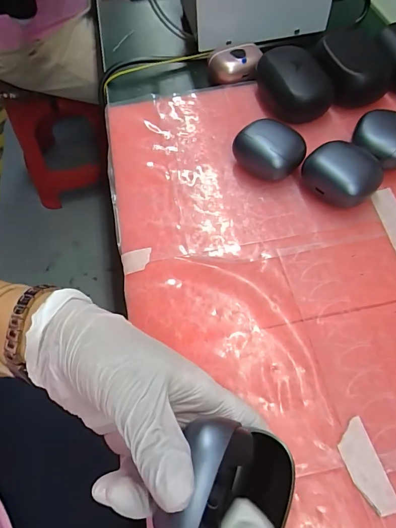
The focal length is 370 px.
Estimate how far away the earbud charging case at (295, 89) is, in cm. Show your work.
Edge pixels: (294, 46), (294, 124)
Real size ~ 7.6 cm
Size in the image = 124 - 46 = 78 px
Depth = focal length * real size / size in the image = 370 * 7.6 / 78 = 36.1 cm
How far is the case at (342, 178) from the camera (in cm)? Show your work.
Edge pixels: (300, 174), (384, 174)
Real size ~ 6.7 cm
Size in the image = 384 - 300 = 84 px
Depth = focal length * real size / size in the image = 370 * 6.7 / 84 = 29.5 cm
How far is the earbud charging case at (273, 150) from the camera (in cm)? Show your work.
Edge pixels: (241, 130), (296, 169)
Real size ~ 5.8 cm
Size in the image = sqrt((296 - 241)**2 + (169 - 130)**2) = 67 px
Depth = focal length * real size / size in the image = 370 * 5.8 / 67 = 32.0 cm
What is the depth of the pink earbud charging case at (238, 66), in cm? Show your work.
Edge pixels: (207, 64), (261, 55)
Real size ~ 5.9 cm
Size in the image = sqrt((261 - 207)**2 + (64 - 55)**2) = 55 px
Depth = focal length * real size / size in the image = 370 * 5.9 / 55 = 39.7 cm
